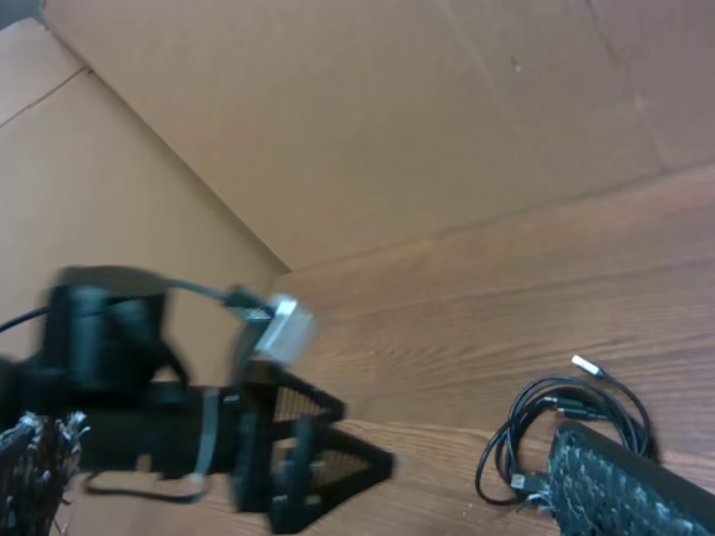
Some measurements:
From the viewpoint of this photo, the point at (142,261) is 1034 mm away.
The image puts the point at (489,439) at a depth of 560 mm.
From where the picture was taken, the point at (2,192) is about 862 mm away.
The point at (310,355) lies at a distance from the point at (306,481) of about 640 mm.
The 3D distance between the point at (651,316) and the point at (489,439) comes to 219 mm.
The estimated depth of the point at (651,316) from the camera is 541 mm.
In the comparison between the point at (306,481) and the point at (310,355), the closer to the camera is the point at (306,481).
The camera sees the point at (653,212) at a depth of 633 mm.
